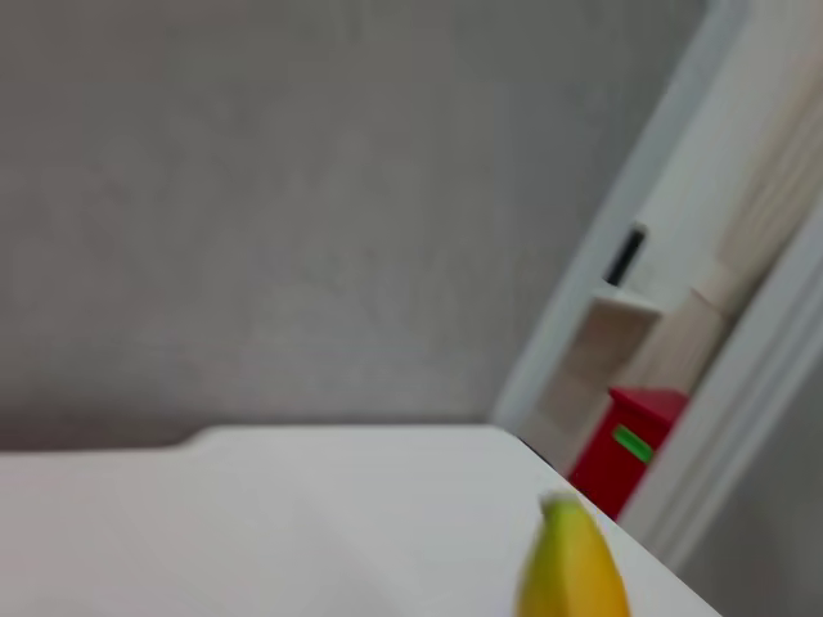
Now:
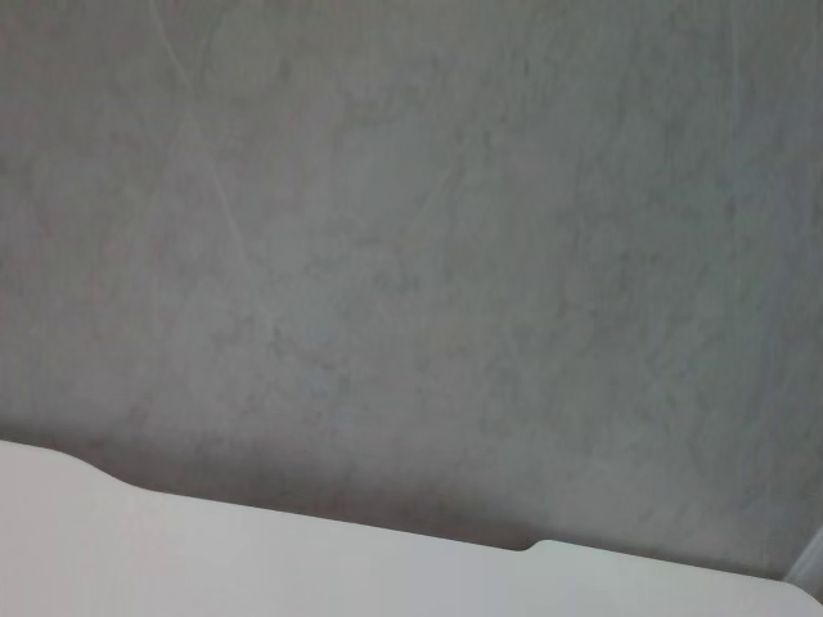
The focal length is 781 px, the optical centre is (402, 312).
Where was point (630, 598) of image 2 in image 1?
[315, 471]
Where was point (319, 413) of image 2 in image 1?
out of view
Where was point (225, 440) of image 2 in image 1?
out of view
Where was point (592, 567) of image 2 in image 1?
[272, 447]
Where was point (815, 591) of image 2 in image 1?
[529, 425]
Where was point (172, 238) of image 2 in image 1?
out of view
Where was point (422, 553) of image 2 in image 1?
[17, 477]
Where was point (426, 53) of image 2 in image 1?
out of view
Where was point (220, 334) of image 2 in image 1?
out of view
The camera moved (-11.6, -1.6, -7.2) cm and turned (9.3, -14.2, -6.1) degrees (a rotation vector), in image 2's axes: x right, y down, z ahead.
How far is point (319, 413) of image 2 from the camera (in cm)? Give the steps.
Same point in image 1: out of view, so can't triangulate
Estimated depth ≈ 43.9 cm
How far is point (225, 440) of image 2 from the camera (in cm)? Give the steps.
Same point in image 1: out of view, so can't triangulate
Estimated depth ≈ 42.6 cm
